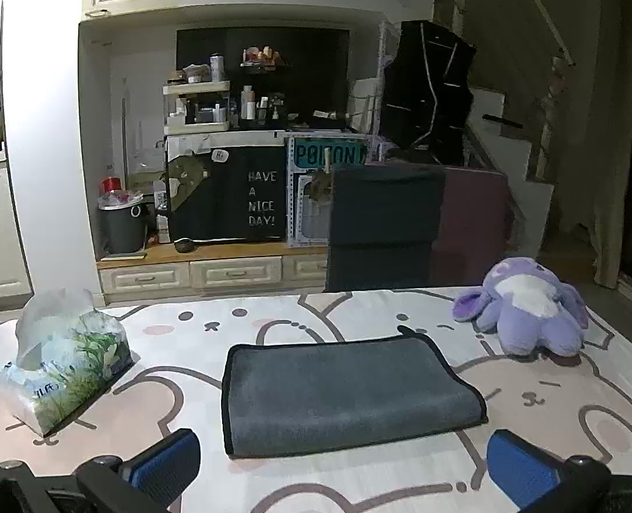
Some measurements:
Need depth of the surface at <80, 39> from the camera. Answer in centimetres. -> 168.8 centimetres
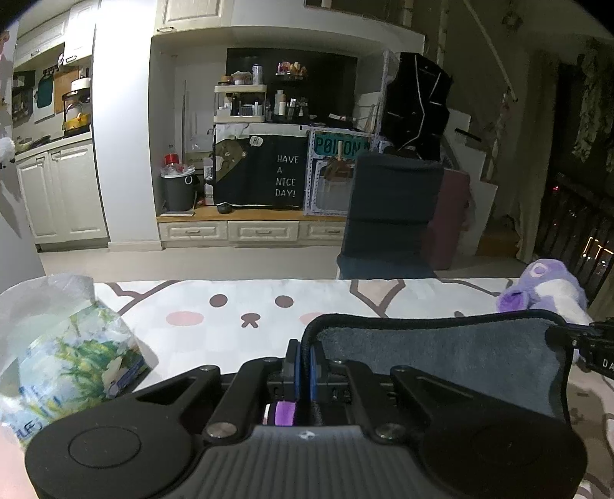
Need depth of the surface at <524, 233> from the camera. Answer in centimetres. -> 222.4 centimetres
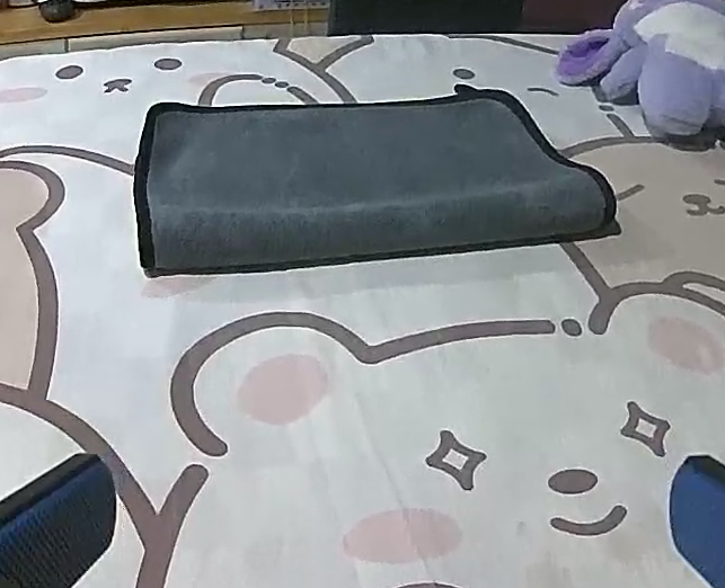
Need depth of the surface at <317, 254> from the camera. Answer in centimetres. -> 49.3 centimetres
